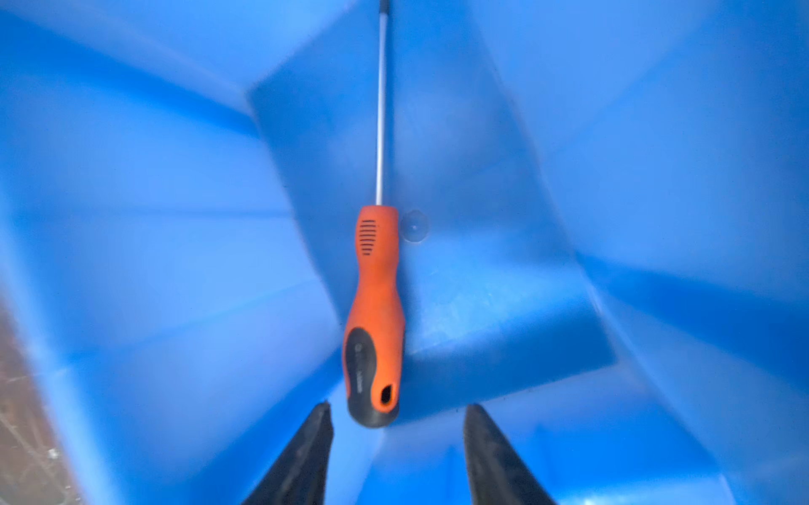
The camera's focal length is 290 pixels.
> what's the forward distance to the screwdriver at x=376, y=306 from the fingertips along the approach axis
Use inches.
1.8 inches
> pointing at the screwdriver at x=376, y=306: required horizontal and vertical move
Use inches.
0.3 inches left, 0.3 inches up
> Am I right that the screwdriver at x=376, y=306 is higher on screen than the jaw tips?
yes
